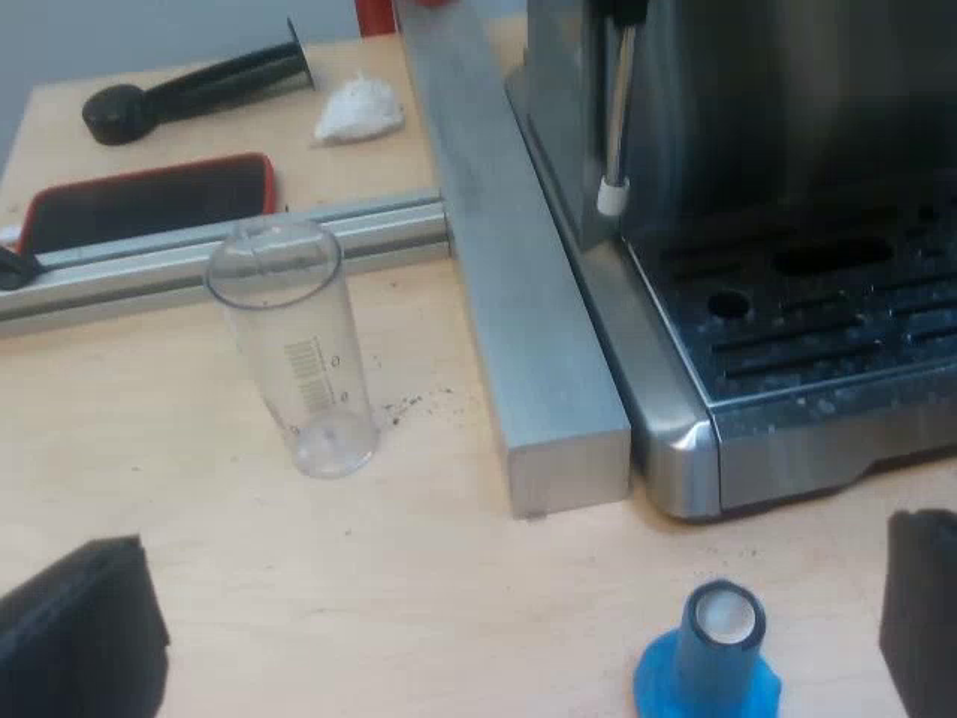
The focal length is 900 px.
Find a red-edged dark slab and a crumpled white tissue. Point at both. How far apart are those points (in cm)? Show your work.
Red-edged dark slab: pixel (150, 202), depth: about 55.9 cm
Crumpled white tissue: pixel (359, 112), depth: about 59.6 cm
Gap across the image: about 13.9 cm
Depth gap = 59.6 - 55.9 = 3.7 cm
Total distance = sqrt(gap across the image^2 + depth gap^2) = sqrt(13.9^2 + 3.7^2) = 14.4 cm
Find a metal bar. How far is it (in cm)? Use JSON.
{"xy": [524, 298], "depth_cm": 41.5}
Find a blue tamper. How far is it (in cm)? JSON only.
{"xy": [711, 661], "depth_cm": 28.2}
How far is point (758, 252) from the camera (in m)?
0.416
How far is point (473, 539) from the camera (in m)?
0.390
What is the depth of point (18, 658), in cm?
8.9
